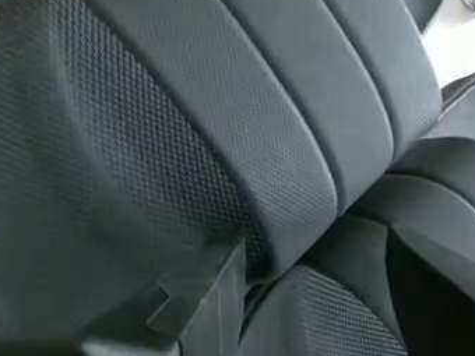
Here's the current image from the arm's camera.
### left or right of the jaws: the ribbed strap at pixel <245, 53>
Confirmed: left.

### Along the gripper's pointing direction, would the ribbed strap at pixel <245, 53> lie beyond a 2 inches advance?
no

